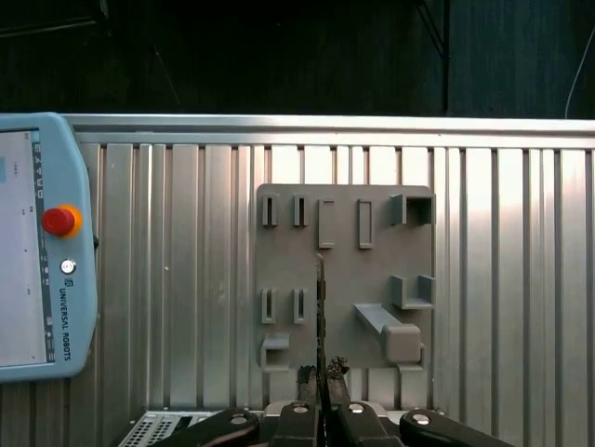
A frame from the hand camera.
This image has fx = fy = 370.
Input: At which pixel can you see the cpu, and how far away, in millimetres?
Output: cpu not found
Input: Which one is farther, camera-wise: the spot at (578, 19) or the spot at (381, 135)?
Output: spot at (578, 19)
Input: How far away from the viewer does the grey slotted plate sit (millimetres)? Roughly is fine. Number only.
Output: 435
